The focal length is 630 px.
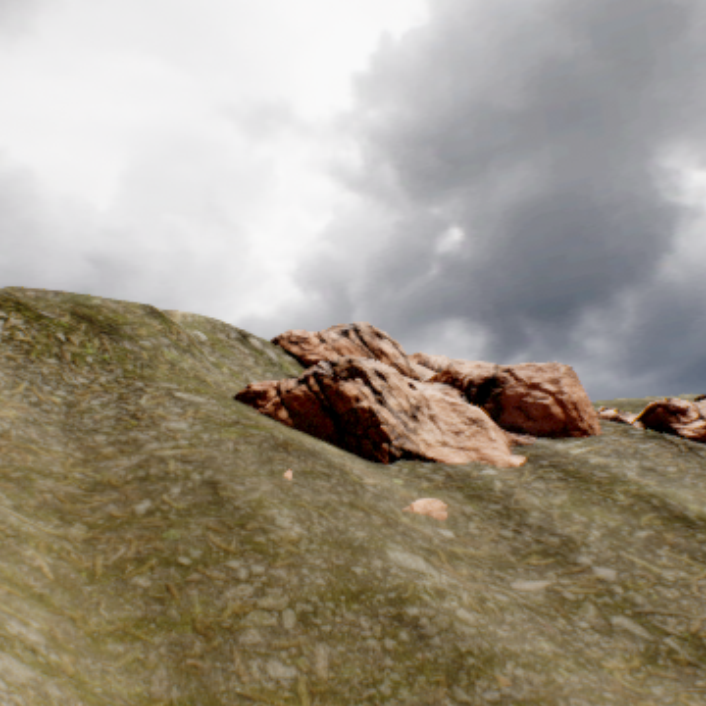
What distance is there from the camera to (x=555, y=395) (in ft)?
148

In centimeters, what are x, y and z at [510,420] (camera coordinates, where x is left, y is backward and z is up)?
(-1100, -4461, -465)

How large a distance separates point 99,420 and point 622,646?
27.1m

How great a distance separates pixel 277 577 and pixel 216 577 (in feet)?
6.70

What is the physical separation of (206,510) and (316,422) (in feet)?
46.1

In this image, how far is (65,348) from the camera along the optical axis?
4293 cm

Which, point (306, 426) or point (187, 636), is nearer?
point (187, 636)

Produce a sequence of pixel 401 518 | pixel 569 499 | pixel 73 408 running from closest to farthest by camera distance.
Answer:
pixel 401 518 → pixel 569 499 → pixel 73 408

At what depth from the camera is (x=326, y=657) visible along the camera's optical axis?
18.8 meters

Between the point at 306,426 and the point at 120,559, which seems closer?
the point at 120,559

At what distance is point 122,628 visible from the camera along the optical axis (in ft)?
61.5

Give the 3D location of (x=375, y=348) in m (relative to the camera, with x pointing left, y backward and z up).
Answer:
(-2.32, -66.39, 0.61)

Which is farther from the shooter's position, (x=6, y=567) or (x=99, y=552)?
(x=99, y=552)

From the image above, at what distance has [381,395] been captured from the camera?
40.9 m

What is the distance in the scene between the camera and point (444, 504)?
3169 cm

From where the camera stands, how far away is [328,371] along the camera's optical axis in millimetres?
42973

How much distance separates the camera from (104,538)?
2341 centimetres

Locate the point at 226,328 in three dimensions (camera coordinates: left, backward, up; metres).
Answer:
(12.32, -60.60, 2.44)

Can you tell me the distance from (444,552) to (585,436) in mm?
20580

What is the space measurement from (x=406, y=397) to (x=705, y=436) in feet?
75.0

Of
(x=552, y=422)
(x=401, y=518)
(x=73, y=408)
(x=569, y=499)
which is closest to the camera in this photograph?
(x=401, y=518)

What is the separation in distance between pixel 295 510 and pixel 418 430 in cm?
1526

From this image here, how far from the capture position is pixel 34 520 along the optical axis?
23.2 meters
